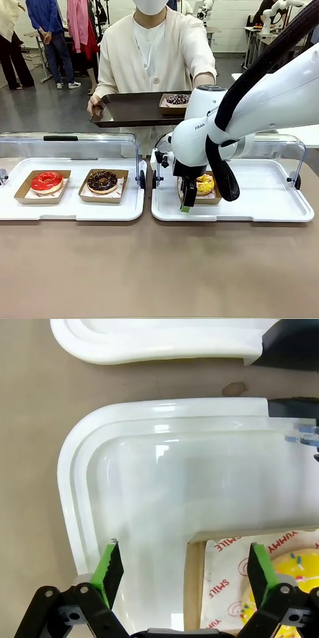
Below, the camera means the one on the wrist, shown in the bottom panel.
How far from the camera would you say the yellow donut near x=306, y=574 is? 13.5 cm
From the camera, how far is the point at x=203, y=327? 12.3 cm
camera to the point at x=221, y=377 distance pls 14.9 cm
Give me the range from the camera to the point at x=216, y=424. 13.3 cm
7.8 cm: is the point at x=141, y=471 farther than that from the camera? yes
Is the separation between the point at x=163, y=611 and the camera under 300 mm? yes
